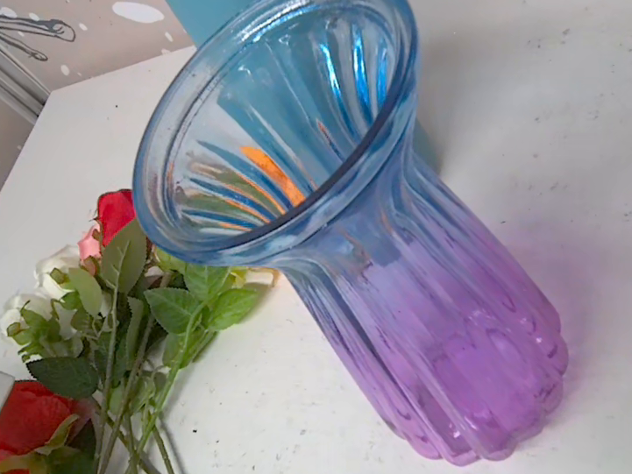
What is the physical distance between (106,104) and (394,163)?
679 mm

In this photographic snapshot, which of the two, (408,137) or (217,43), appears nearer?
(408,137)

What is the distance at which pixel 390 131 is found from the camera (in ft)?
0.498

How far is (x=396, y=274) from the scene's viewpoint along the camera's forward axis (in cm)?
20.2

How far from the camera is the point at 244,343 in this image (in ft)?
1.456

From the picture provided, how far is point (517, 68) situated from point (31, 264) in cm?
53.8

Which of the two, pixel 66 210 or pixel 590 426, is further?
pixel 66 210

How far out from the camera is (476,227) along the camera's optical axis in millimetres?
235

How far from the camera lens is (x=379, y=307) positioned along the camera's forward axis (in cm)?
20.9

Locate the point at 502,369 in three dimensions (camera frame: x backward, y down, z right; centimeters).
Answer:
(-24.6, 5.3, 8.0)

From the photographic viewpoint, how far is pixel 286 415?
15.38 inches

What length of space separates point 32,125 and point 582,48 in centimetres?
79.9

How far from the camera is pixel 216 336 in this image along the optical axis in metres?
0.462

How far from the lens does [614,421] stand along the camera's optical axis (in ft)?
0.930

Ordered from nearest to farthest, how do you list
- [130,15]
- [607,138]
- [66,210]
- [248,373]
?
[607,138] < [248,373] < [66,210] < [130,15]

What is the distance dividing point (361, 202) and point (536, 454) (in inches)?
8.13

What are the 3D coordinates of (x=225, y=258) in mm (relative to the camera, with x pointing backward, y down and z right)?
(-159, 6, -24)

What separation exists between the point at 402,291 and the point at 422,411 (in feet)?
0.242

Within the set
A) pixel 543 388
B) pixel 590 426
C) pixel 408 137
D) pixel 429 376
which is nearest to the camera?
pixel 408 137

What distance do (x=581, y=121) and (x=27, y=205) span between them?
63.5 centimetres

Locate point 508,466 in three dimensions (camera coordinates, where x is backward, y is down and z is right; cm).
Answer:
(-29.9, 11.4, 10.2)

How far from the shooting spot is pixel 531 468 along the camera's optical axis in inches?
11.51

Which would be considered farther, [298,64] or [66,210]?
[66,210]
